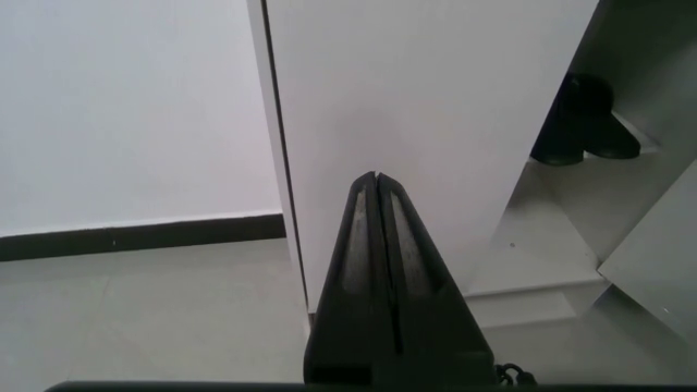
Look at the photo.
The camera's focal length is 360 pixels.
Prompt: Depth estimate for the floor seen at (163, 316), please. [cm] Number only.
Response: 63.5

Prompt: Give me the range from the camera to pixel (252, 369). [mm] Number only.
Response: 573

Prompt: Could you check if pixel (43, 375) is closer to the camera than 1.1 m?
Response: yes

